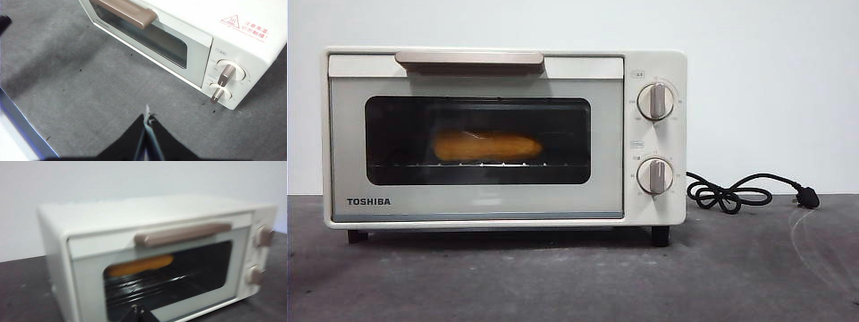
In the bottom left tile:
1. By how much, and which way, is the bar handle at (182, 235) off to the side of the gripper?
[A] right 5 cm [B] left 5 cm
A
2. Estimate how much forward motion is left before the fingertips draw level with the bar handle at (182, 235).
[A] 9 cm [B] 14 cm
B
